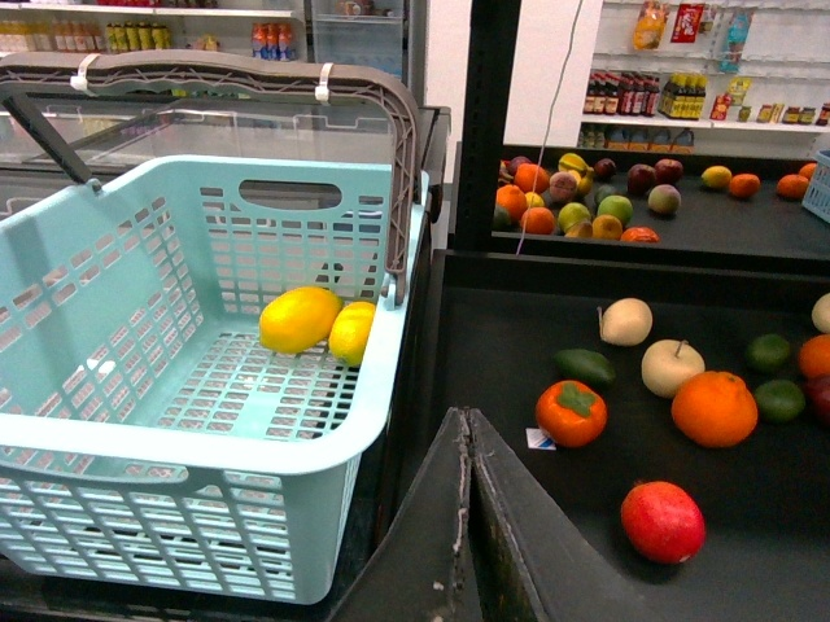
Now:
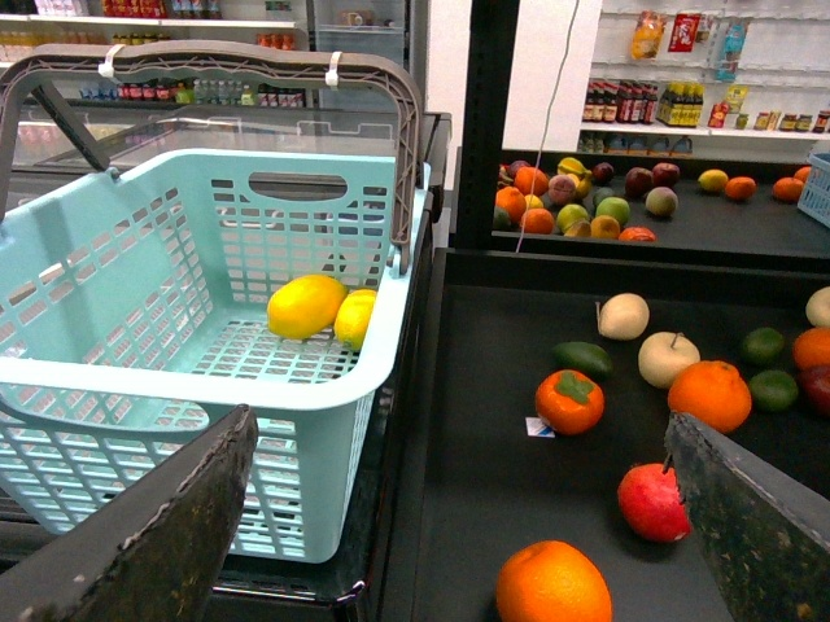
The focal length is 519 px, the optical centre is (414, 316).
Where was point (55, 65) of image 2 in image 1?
[24, 76]
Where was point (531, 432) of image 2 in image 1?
[531, 444]
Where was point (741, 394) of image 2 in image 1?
[747, 406]
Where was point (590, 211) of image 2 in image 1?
[592, 210]
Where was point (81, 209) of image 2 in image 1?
[59, 225]
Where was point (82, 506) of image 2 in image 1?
[58, 548]
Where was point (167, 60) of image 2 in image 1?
[145, 71]
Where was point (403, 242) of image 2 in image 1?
[399, 271]
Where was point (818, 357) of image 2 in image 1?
[825, 365]
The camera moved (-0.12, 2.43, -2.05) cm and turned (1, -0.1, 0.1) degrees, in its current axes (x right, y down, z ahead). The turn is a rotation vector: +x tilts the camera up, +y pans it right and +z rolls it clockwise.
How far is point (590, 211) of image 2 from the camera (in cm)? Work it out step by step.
Same point in image 1: (592, 210)
Lens distortion: small
Corrected for the turn = (592, 210) rotated by (-1, 0.1, -0.1) degrees = (592, 219)
Shift in y = 219 - 211 = 8 px, too small to triangulate
Depth by eye ≈ 142.5 cm
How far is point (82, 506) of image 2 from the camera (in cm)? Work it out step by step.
Same point in image 1: (58, 548)
Lens distortion: small
Corrected for the turn = (58, 548) rotated by (-1, 0.1, -0.1) degrees = (57, 559)
Shift in y = 559 - 506 = 53 px
Pixels from centre = 559 - 316 = 243 px
Depth = (focal length × move down - pixels from centre × move ahead) / shift = (519 × 2.43 - 243 × (-2.05)) / 53 = (1261.17 - (-498.15)) / 53 = 1759.32 / 53 = 33.2 cm
